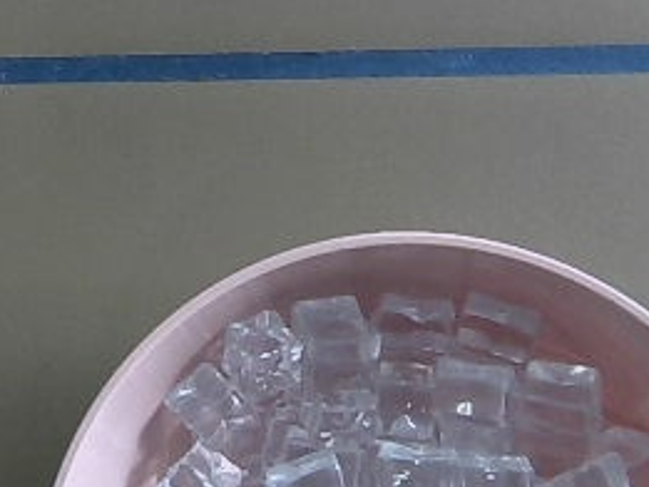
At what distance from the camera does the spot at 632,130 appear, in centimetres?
approx. 40.9 centimetres
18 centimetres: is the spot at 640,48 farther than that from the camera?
yes
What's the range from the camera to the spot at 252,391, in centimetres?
approx. 35.5 centimetres
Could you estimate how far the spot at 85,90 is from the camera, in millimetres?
approx. 417 millimetres
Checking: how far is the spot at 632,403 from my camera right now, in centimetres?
approx. 35.7 centimetres
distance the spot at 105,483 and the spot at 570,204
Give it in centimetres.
approx. 18.5 centimetres
